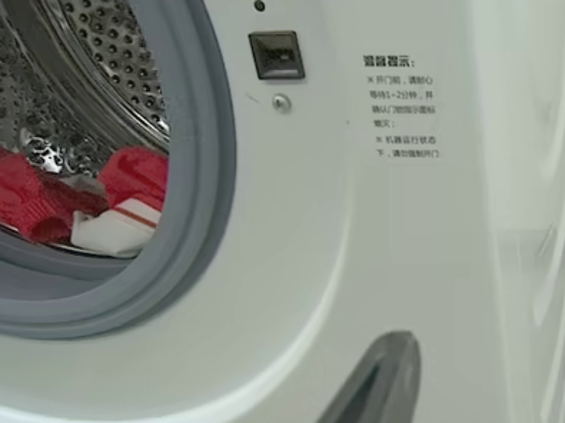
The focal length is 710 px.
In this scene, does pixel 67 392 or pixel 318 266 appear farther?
pixel 67 392

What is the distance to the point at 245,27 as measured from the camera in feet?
1.07

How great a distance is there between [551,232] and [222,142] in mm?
238

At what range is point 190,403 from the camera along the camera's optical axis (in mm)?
451

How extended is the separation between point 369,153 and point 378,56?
1.63 inches

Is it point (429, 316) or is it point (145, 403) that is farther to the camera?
point (145, 403)

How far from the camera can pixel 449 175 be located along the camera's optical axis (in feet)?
0.98

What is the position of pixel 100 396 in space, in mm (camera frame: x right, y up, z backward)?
(-107, -115, -481)

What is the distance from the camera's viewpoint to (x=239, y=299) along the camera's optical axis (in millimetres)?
401

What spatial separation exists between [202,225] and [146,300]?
0.07m

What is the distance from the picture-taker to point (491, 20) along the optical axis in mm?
282

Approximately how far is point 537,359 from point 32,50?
56.0 centimetres

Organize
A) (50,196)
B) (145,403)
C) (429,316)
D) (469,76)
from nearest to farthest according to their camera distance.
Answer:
(469,76) < (429,316) < (145,403) < (50,196)

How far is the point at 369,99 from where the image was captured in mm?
297

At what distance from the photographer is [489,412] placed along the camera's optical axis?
0.35 m

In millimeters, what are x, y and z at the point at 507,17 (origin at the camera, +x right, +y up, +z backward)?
(96, 87, -307)

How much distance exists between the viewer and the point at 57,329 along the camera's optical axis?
46.2 cm

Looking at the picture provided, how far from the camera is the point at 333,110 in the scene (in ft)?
1.06

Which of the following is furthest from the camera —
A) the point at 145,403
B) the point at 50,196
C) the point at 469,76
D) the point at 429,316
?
the point at 50,196

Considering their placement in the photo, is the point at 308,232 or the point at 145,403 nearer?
the point at 308,232

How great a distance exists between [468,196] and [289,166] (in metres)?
0.09

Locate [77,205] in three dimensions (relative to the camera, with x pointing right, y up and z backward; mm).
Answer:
(-130, 2, -545)

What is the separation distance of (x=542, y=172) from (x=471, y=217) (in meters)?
0.14
